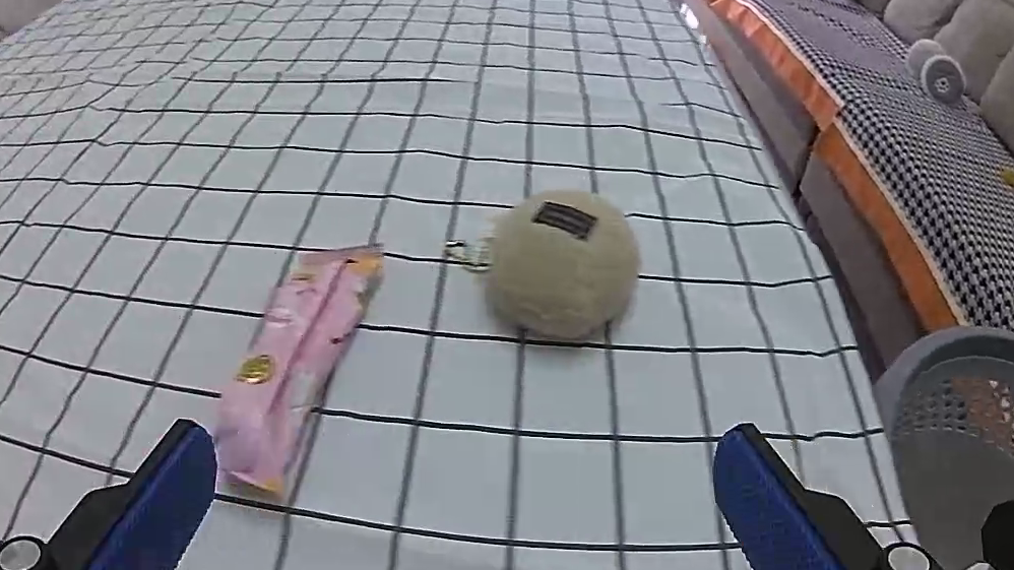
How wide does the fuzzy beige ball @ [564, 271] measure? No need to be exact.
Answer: 0.06 m.
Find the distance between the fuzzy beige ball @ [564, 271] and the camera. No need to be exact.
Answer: 0.25 m.
